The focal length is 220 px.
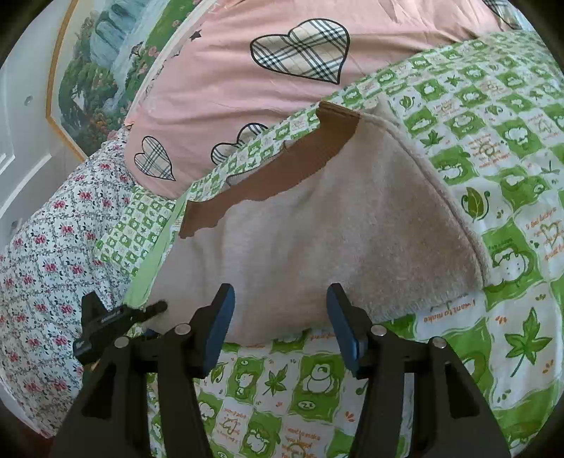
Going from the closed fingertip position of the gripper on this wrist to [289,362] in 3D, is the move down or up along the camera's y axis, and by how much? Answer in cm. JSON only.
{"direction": "down", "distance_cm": 5.9}

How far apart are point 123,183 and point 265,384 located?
91.6 cm

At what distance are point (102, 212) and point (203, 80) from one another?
0.61 m

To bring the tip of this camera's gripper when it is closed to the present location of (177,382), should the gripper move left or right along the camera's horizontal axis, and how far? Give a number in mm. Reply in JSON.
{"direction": "left", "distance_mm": 33}

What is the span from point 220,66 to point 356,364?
1.818ft

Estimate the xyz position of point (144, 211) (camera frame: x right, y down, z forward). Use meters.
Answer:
(-0.515, -0.080, 0.710)

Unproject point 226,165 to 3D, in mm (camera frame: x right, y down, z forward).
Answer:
(-140, -179, 543)

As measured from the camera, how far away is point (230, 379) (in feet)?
0.54

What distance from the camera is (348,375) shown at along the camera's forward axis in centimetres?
9.8

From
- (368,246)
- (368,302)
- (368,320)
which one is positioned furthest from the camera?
(368,246)

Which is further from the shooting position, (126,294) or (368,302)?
(126,294)

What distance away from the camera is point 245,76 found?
0.39 m

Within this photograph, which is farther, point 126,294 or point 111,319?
point 126,294

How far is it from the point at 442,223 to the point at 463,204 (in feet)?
0.10

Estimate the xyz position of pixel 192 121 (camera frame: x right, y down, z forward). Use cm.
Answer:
(-23.0, -29.4, 48.6)

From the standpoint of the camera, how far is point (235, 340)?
190 millimetres

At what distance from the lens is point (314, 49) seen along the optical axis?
321 mm

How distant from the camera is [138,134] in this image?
58.2 cm

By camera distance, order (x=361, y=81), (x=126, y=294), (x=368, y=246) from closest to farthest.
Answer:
(x=368, y=246), (x=361, y=81), (x=126, y=294)

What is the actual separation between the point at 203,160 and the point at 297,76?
0.36 metres

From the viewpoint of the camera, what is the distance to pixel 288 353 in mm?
147

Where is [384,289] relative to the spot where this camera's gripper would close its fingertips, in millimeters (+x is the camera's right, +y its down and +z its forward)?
(59, -4, -17)

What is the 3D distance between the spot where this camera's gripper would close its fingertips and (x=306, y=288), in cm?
3.2

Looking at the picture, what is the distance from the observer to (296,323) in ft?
0.50

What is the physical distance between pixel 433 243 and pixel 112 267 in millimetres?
900

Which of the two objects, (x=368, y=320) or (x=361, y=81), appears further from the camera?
(x=361, y=81)

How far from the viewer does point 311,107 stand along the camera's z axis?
0.40 m
